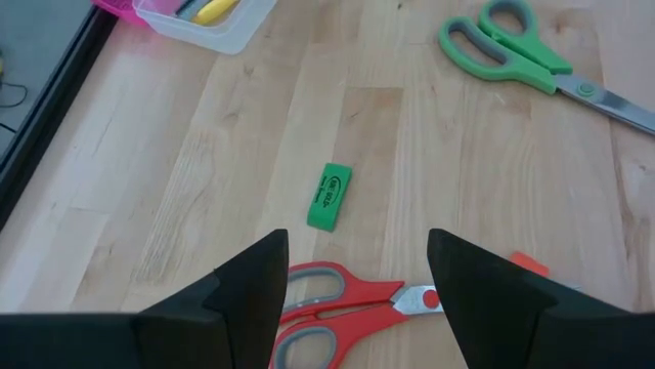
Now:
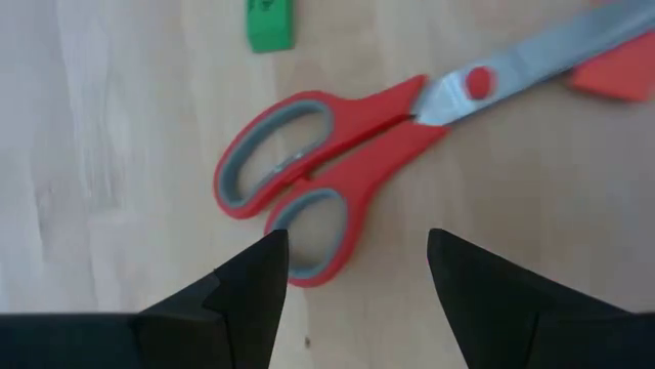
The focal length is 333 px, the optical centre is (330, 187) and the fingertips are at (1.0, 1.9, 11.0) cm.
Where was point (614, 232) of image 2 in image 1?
out of view
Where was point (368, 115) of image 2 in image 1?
[366, 292]
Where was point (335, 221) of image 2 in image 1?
[325, 353]
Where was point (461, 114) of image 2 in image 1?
[417, 311]
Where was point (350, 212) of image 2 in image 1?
[337, 351]
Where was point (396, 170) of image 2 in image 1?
[373, 333]
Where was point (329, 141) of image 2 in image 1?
[337, 299]
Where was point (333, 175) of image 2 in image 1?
[333, 321]
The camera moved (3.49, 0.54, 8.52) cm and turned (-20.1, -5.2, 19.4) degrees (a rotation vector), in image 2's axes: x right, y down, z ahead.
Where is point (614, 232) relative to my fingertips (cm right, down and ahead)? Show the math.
In image 1: out of view, so can't triangulate
Depth by eye ≈ 10.6 cm
Right of the camera ≈ 9.2 cm
Down from the camera ≈ 1.4 cm
Offset = (right, down, depth) − fingertips = (9.2, 1.4, 10.6) − (1.0, 1.9, 11.0) = (8.2, -0.5, -0.4) cm
Between the fingers? no
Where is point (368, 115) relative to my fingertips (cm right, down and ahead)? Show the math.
In image 1: (366, 292)
Lens distortion: small
Without the rotation = (366, 292) rotated by (20.1, 5.2, -19.4) degrees = (408, 152)
Parallax in x = 408 − 368 = 40 px
Pixels from centre = 408 − 330 = 78 px
Depth = (focal length × move right − pixels from centre × move ahead) / parallax = (333 × 3.49 − 78 × 8.52) / 40 = (1162.17 − 664.56) / 40 = 497.61 / 40 = 12.4 cm
Right of the camera = (x − centre x) × depth / focal length = (368 − 330) × 12.4 / 333 = 1.4 cm
Down from the camera = (y − centre y) × depth / focal length = (115 − 187) × 12.4 / 333 = -2.7 cm
Offset = (right, down, depth) − fingertips = (1.4, -2.7, 12.4) − (1.0, 1.9, 11.0) = (0.4, -4.6, 1.4) cm
Between the fingers? no
